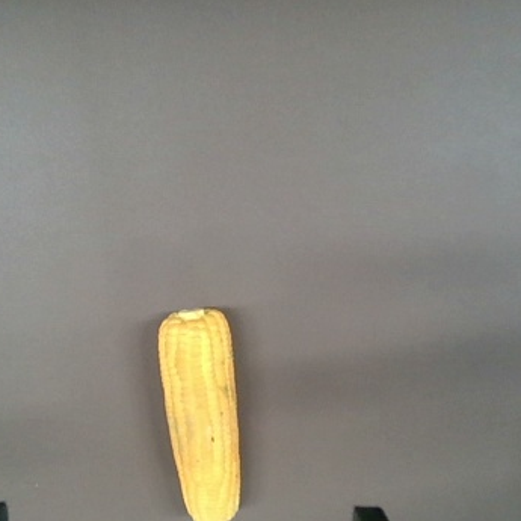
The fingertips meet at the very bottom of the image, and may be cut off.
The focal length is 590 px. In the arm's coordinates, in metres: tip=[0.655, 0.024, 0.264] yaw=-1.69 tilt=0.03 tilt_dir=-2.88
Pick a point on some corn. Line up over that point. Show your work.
Corn: pixel (195, 336)
Where the gripper would land: (200, 351)
Error right in the image: about -0.002 m
Error up in the image: about 0.010 m
Image right, in the arm's axes = (cos(yaw), sin(yaw)) = (cos(-1.69), sin(-1.69)) = (-0.119, -0.993)
Image up, in the arm's axes = (-sin(yaw), cos(yaw)) = (0.993, -0.119)
Move = error right * image right + error up * image up = -0.002 * (-0.119, -0.993) + 0.010 * (0.993, -0.119) = (0.010, 0.001) m
New position = tip + move = (0.655, 0.024) + (0.010, 0.001) = (0.665, 0.025) m
Distance to move = sqrt(0.010^2 + 0.001^2) = 0.010 m
Lined up before the move (within 0.02 m)? 0.010 < 0.02, so yes
